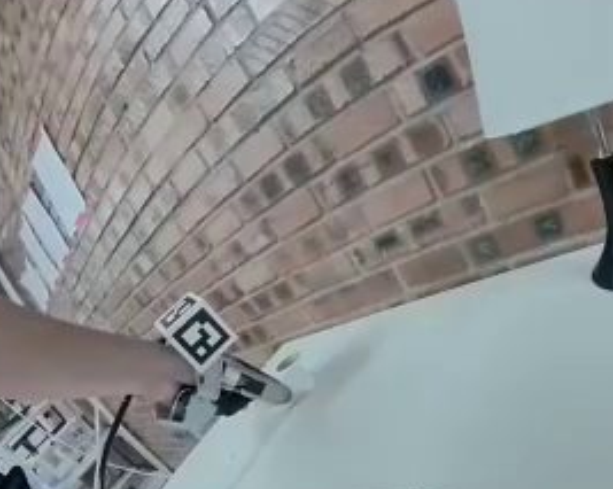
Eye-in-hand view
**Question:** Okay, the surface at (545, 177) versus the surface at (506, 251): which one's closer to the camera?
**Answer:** The surface at (545, 177).

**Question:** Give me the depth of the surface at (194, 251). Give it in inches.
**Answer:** 32.9 in.

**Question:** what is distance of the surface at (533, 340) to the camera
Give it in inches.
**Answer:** 11.3 in.

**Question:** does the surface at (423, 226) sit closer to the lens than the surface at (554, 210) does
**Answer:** No.

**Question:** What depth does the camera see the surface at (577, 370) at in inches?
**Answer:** 8.4 in.

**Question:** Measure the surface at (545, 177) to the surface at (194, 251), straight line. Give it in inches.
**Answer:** 28.6 in.

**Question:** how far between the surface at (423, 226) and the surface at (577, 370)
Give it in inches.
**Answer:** 13.0 in.

